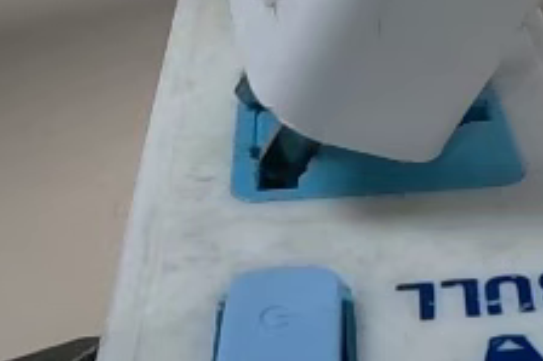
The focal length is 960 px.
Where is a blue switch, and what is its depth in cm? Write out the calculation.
Position in the image: (282, 350)
Endpoints: (216, 350), (347, 350)
Apparent size = 347 - 216 = 131 px
True size ~ 1.1 cm
Depth = focal length * true size / apparent size = 960 * 1.1 / 131 = 8.1 cm
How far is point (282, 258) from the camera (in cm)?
9.5
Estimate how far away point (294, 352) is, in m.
0.080
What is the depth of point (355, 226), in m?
0.098
